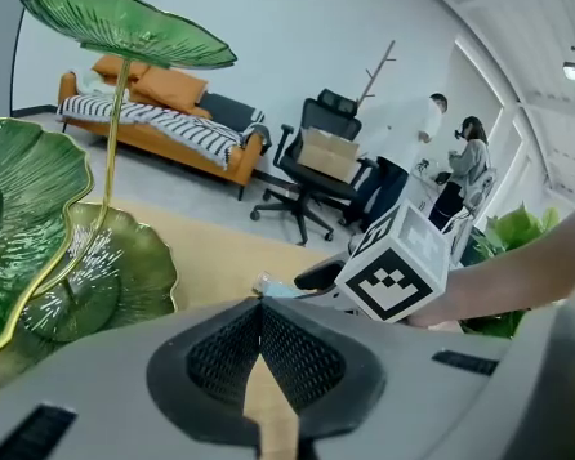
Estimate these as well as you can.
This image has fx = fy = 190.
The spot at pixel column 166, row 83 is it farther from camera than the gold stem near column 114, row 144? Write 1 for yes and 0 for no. 1
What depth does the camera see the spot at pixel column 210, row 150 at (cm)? Looks like 109.9 cm.
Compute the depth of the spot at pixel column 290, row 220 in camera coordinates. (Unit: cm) It's roughly 152.0 cm from the lens.
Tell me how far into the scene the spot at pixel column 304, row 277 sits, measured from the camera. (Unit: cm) The depth is 29.9 cm.
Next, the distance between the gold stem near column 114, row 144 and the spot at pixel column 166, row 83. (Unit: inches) 66.6 in or so.
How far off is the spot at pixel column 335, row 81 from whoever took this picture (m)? 1.480 m from the camera.
